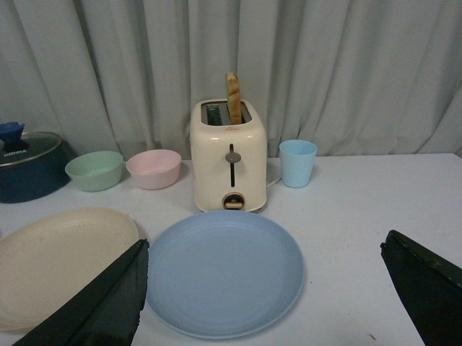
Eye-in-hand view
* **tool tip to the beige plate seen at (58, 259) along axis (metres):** 0.238
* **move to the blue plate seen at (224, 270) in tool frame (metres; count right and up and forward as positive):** [-0.019, -0.256, +0.215]
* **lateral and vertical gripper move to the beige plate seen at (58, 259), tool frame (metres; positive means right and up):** [-0.275, -0.260]
